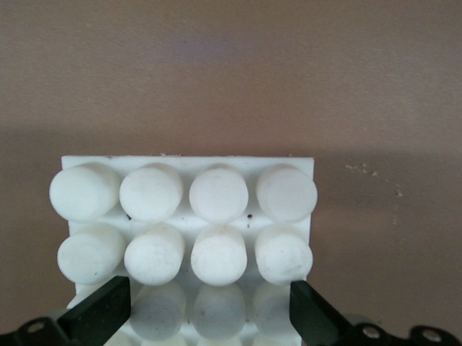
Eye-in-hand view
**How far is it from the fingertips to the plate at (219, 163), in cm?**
7.1cm.

